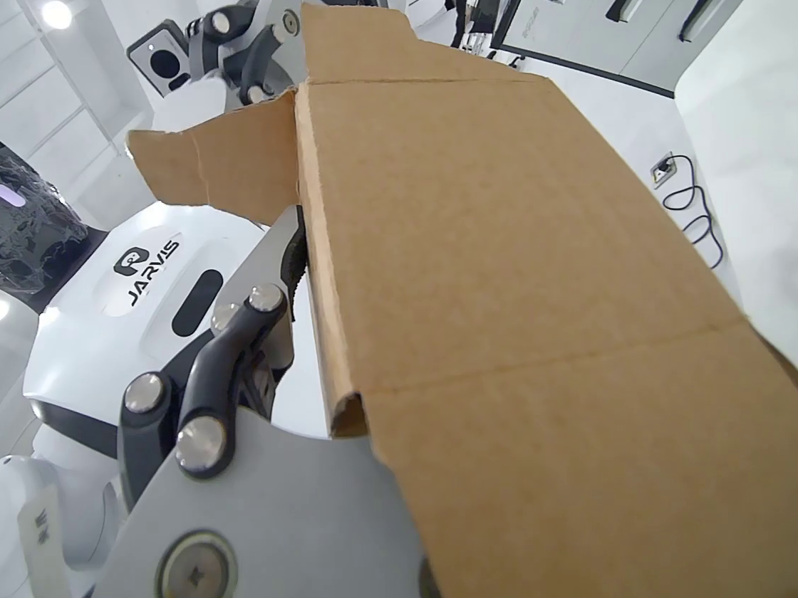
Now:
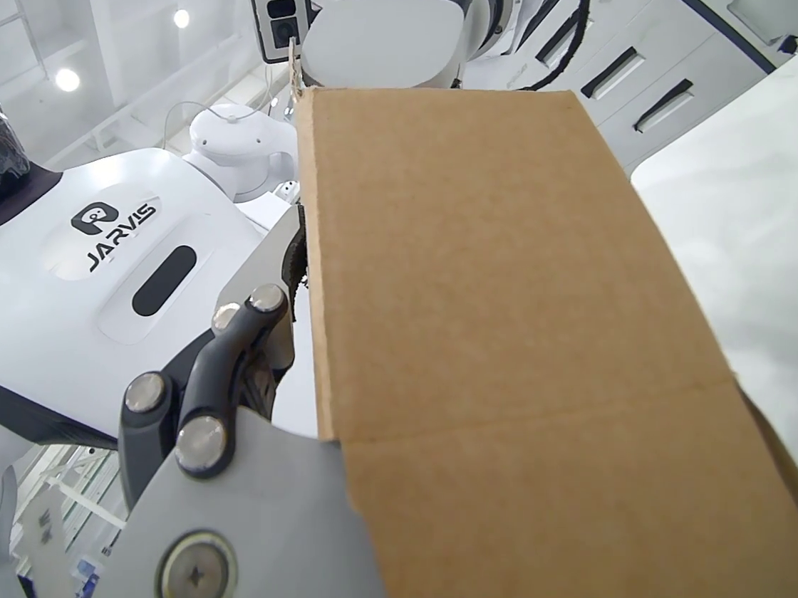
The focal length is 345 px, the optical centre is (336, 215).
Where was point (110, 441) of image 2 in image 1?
hidden
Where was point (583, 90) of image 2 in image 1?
[608, 15]
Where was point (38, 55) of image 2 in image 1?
[107, 136]
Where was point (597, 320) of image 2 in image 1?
moved
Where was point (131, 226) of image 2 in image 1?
[160, 261]
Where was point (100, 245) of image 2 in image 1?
[137, 283]
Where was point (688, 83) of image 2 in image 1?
out of view
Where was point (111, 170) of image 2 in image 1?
[144, 219]
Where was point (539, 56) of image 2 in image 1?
out of view
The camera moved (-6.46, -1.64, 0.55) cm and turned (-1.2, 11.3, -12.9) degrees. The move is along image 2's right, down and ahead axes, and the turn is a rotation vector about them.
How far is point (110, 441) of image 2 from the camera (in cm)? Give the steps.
Same point in image 1: hidden, so can't triangulate
Depth by eye: about 28.1 cm
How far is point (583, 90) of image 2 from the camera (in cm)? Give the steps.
Same point in image 1: (608, 15)
Lens distortion: too large to triangulate
Depth by eye: about 75.0 cm
